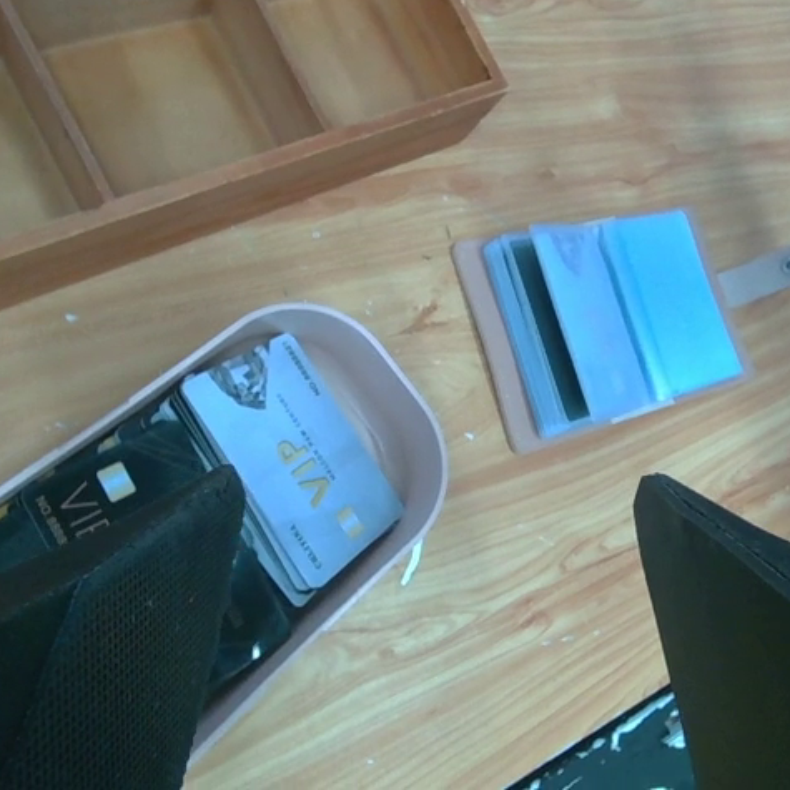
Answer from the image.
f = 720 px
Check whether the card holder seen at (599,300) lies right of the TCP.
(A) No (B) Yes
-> (B)
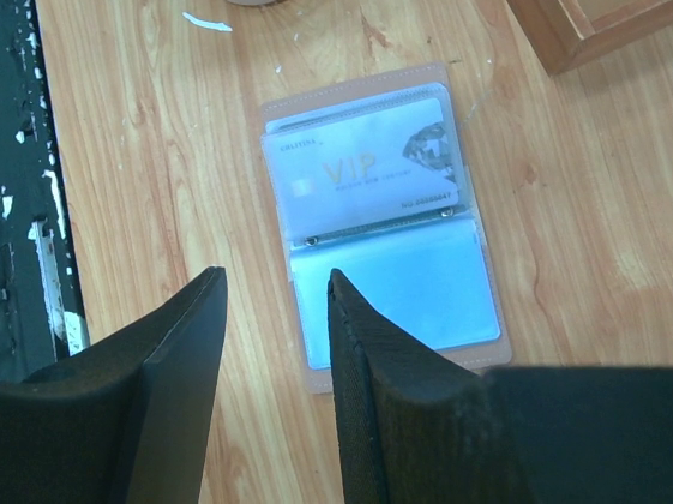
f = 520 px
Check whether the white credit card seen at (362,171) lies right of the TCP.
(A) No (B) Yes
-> (B)
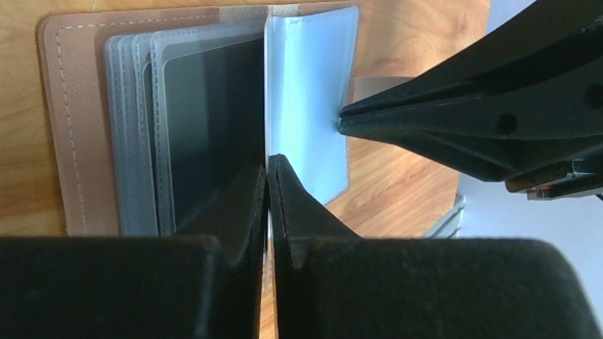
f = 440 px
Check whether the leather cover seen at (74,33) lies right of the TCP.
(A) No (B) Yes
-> (A)
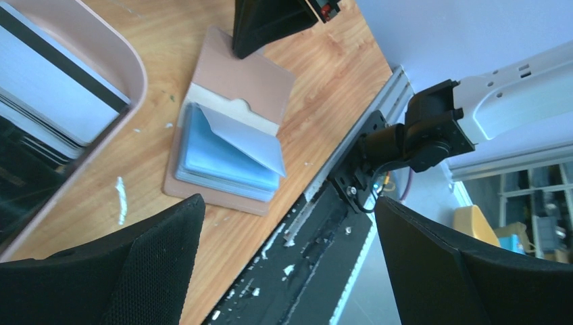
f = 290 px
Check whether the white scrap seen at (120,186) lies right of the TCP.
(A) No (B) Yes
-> (A)
